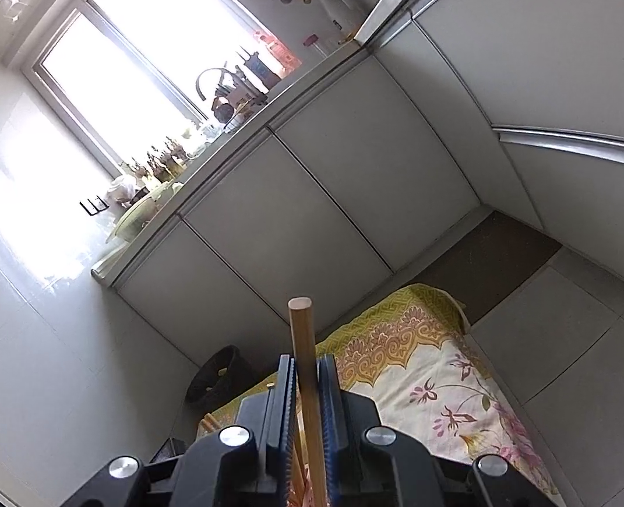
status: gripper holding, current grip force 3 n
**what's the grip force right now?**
the grip force is 3 n.

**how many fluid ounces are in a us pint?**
there are 16 fluid ounces in a us pint.

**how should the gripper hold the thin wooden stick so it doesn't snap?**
grip it gently but firmly around the middle and avoid bending it sideways.

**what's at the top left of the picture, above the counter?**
that's a window with bright light coming through it.

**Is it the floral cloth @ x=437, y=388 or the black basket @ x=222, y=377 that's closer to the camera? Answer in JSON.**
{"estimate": "floral cloth"}

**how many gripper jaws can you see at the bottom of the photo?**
there are two gripper jaws.

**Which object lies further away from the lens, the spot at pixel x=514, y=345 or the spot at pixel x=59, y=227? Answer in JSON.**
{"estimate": "spot at pixel x=59, y=227"}

